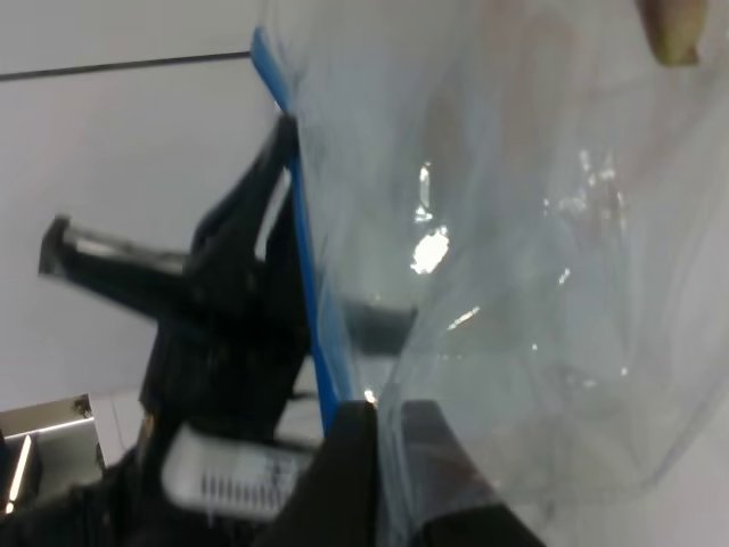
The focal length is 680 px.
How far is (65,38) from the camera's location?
64.6 cm

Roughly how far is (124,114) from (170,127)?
0.047m

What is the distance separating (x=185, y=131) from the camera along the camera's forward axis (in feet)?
2.427

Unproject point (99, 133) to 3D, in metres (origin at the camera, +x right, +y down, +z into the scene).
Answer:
(-0.270, -0.149, 0.713)

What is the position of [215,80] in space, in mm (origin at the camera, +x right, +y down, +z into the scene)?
(-151, -205, 714)

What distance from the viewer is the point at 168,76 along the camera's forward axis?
0.697 metres

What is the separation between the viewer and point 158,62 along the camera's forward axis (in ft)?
2.253

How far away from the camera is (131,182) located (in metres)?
0.761

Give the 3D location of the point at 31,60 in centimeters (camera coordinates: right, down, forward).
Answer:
(-31.0, -20.3, 64.9)

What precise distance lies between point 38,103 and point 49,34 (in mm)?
71

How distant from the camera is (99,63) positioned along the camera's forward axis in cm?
66.6

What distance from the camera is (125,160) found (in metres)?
0.740

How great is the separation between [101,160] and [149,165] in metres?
0.049

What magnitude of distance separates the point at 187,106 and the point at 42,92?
0.447 ft

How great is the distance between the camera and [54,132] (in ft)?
2.290

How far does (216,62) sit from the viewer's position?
706 mm
